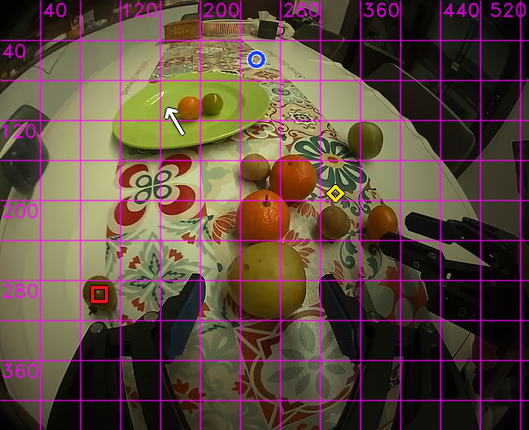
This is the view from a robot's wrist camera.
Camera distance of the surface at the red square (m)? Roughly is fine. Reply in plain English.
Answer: The surface at the red square appears at a camera distance of 0.10 meters.
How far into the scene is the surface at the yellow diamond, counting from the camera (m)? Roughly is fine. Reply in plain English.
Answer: The camera is separated from the surface at the yellow diamond by 0.20 meters.
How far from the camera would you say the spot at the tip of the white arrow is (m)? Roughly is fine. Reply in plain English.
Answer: From where the picture was taken, the spot at the tip of the white arrow is about 0.23 meters away.
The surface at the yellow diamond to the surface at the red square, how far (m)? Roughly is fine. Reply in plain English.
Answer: Measured point to point, the surface at the yellow diamond and the surface at the red square are 0.23 meters apart.
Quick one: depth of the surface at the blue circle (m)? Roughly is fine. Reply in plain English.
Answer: The depth at the surface at the blue circle is 0.40 meters.
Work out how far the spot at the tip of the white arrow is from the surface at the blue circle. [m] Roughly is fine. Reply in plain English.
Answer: Measured in 3D, the distance from the spot at the tip of the white arrow to the surface at the blue circle is 0.34 meters.
